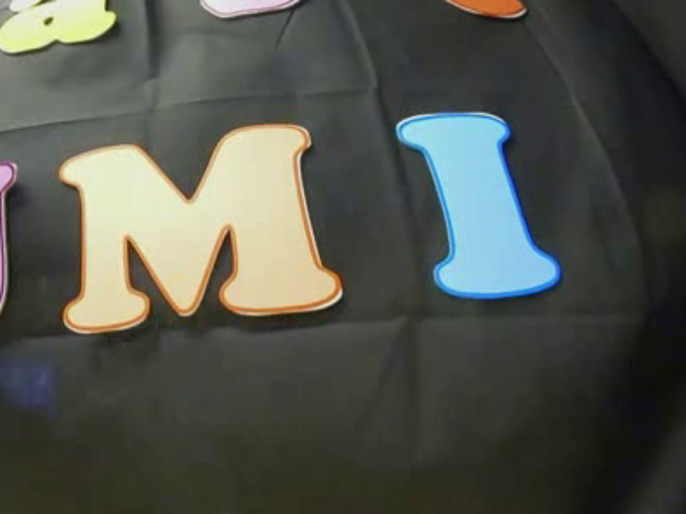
[request] Is it more than 40 cm from the camera to the spot at (x=422, y=205)?
[reply] Yes.
[request] Let me know the depth of the spot at (x=523, y=131). Tell me briefly.
[reply] 78.6 cm from the camera.
[request] which is deeper the spot at (x=129, y=191) or the spot at (x=26, y=39)
Tell me briefly.
[reply] The spot at (x=26, y=39), by depth.
[request] i need the depth for the spot at (x=388, y=228)
Tell me briefly.
[reply] Approximately 73.3 cm.
[request] Please report the distance between the lens and the spot at (x=125, y=332). Tell me briefly.
[reply] Estimated at 69.1 cm.
[request] Give an estimate of the distance between the spot at (x=129, y=191) and the spot at (x=523, y=131). Tell me briefly.
[reply] About 59.2 cm, straight-line.
[request] Measure the spot at (x=125, y=332) to the spot at (x=26, y=39), straight line. Tell me briefly.
[reply] I'd say 71.5 cm.
[request] How far away from the viewer does the spot at (x=464, y=214) sit? Tell me briefly.
[reply] Looks like 74.0 cm.
